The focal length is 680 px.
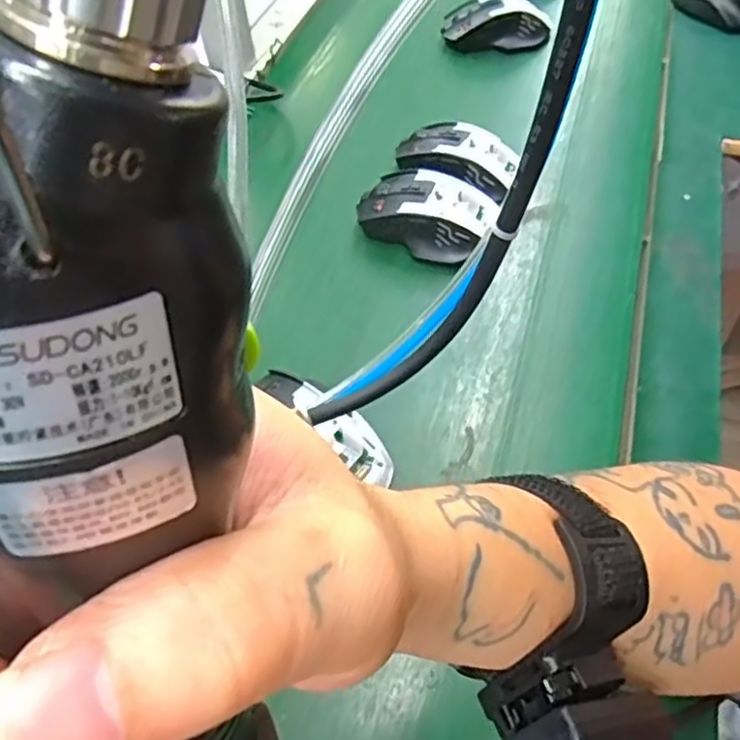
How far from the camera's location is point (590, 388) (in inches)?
18.04

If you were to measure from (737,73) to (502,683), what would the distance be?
0.68m

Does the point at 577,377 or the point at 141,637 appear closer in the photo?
the point at 141,637

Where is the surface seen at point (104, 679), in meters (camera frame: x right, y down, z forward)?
(-0.033, 0.038, 0.084)

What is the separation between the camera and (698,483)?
0.890ft

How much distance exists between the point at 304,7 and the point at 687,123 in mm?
437

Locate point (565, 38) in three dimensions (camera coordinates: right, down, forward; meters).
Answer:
(0.053, -0.090, 0.183)

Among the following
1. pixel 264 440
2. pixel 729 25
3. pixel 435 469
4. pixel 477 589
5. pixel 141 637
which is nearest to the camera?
pixel 141 637

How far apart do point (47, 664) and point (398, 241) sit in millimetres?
475

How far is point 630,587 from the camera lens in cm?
21.3

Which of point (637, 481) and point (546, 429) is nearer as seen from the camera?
point (637, 481)

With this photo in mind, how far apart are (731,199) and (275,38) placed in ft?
1.64

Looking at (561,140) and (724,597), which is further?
(561,140)

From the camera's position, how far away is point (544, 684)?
0.683ft

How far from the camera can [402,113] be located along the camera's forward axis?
0.70 m

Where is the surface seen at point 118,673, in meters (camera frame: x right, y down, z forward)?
(-0.031, 0.037, 0.085)

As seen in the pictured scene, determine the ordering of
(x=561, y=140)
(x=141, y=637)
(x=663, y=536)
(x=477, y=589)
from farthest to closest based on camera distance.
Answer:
1. (x=561, y=140)
2. (x=663, y=536)
3. (x=477, y=589)
4. (x=141, y=637)

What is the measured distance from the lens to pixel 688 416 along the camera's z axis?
429mm

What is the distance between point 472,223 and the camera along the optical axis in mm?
509

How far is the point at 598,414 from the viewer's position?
0.45 m

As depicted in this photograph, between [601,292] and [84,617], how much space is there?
19.20 inches

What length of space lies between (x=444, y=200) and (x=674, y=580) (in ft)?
1.14

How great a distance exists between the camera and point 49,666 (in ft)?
0.28
